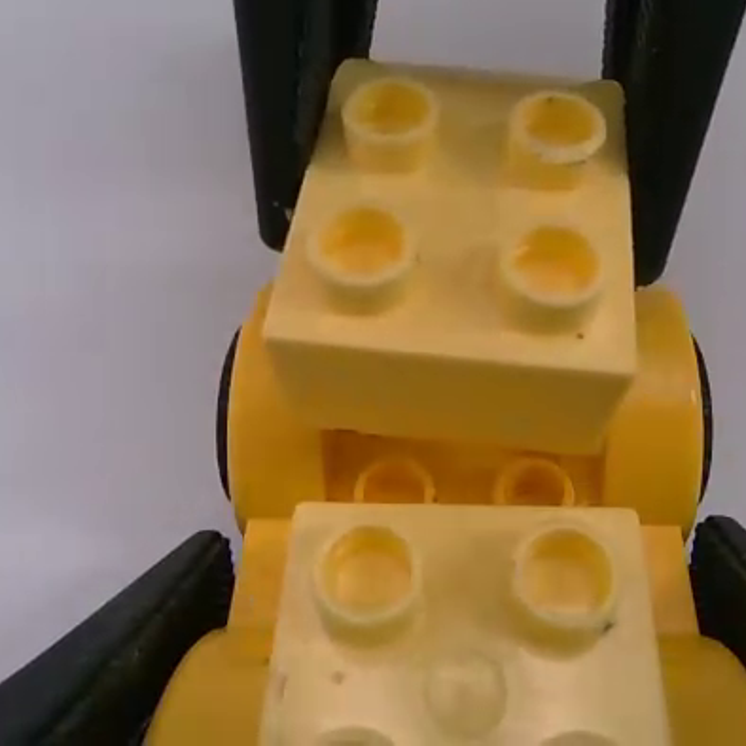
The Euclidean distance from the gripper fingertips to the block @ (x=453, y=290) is 4 centimeters.
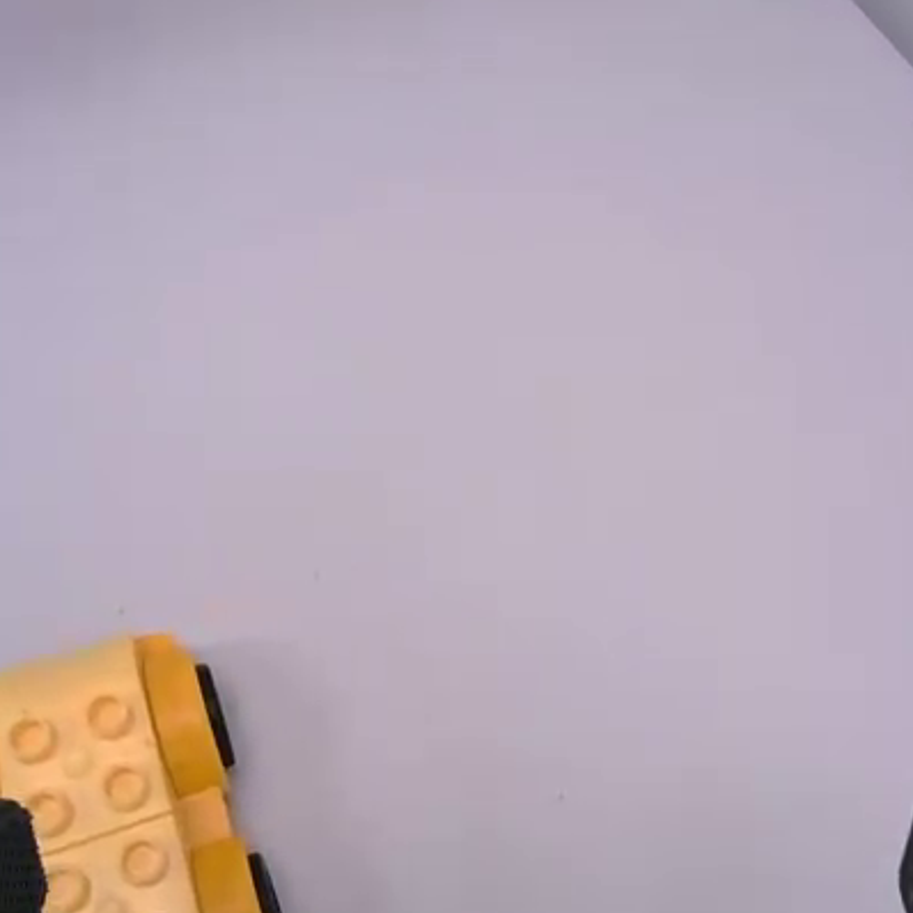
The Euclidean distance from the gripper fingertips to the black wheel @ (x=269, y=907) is 13 centimeters.
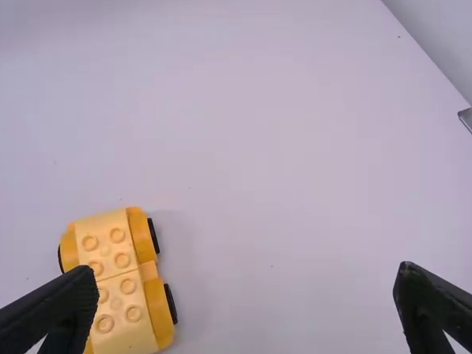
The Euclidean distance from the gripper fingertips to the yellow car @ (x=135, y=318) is 12 centimeters.
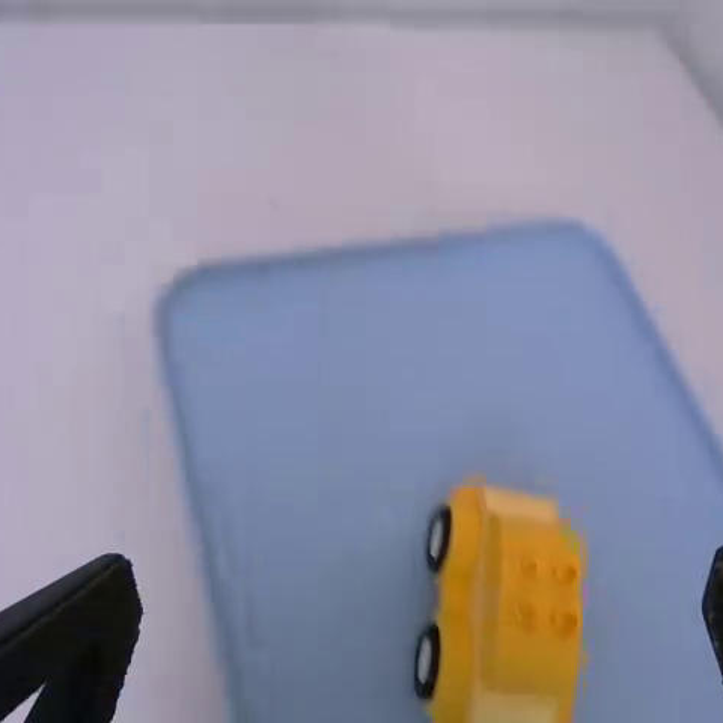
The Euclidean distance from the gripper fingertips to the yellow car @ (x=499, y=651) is 12 centimeters.
